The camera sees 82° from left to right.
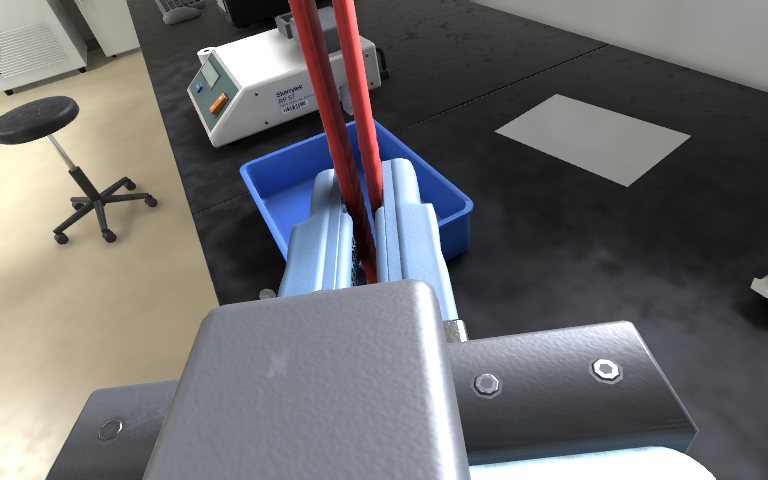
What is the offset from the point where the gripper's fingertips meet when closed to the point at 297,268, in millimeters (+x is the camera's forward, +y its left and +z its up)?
(-47, 17, -22)

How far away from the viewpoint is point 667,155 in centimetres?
53.6

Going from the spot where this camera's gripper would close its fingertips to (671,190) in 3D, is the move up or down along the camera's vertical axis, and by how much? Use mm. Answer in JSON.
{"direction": "up", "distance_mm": 40}

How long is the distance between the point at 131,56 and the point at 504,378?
4.93 m

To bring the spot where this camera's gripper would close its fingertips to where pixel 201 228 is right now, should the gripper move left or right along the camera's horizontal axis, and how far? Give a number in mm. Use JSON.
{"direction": "left", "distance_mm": 232}

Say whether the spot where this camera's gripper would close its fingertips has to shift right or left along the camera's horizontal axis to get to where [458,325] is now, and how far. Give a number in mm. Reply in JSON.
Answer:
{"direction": "right", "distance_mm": 20}

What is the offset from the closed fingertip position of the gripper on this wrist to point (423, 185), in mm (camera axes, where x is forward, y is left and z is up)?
(357, -51, 49)

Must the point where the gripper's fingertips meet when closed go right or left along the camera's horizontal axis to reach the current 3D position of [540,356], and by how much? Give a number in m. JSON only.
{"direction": "right", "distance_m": 0.030}

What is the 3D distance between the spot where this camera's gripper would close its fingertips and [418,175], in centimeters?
36.6

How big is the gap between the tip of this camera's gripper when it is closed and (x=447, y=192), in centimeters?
31.7

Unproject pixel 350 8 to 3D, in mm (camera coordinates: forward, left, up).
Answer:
(103, 8, 54)

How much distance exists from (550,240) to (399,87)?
0.45 metres

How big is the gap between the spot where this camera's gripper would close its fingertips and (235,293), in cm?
36.3

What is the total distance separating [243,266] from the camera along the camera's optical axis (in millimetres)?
507

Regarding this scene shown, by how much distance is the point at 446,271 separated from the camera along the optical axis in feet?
0.33

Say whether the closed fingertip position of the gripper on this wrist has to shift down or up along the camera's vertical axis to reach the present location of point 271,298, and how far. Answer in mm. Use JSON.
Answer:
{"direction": "down", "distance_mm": 23}

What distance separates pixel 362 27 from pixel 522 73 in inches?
18.59

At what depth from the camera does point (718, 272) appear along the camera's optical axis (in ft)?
1.33

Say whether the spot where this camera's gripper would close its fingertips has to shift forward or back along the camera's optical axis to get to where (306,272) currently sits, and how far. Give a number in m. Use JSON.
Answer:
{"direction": "back", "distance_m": 0.049}

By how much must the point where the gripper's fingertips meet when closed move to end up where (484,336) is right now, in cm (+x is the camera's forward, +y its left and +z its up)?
(23.5, -9.5, -10.1)
